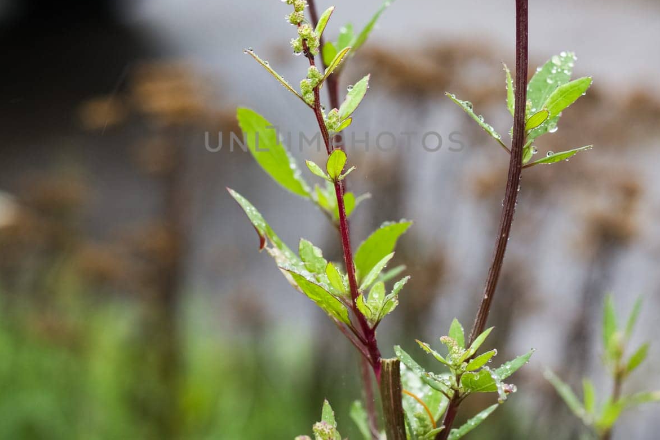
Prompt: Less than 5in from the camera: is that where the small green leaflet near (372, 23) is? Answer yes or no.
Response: No.

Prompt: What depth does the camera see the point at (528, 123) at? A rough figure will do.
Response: The point at (528, 123) appears at a camera distance of 8in.

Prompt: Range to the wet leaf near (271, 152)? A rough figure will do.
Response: The estimated depth of the wet leaf near (271, 152) from the camera is 9in.

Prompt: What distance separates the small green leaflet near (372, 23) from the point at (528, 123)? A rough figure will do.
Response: The actual distance between the small green leaflet near (372, 23) and the point at (528, 123) is close to 2in.

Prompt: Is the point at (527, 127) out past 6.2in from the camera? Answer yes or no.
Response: Yes.

